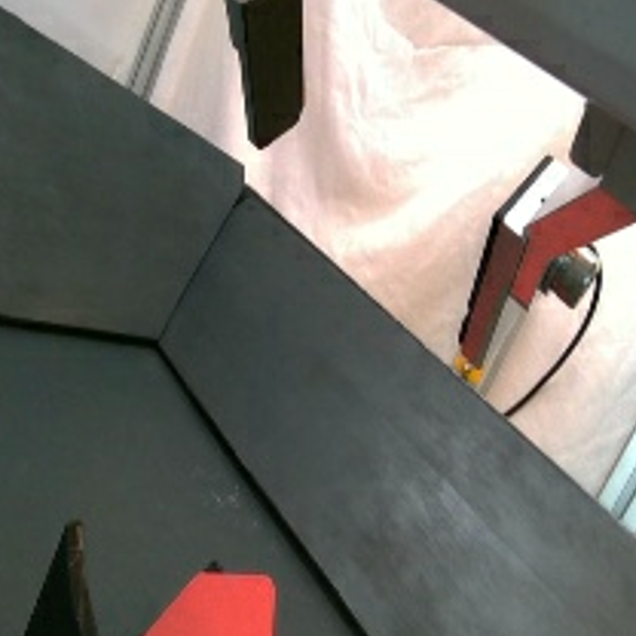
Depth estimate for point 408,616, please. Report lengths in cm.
~35.5 cm
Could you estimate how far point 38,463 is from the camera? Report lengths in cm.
~31.1 cm
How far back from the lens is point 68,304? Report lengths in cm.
~43.9 cm
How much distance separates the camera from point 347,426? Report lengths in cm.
~44.5 cm
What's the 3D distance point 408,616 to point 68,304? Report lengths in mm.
~352 mm
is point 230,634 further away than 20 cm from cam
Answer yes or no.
no
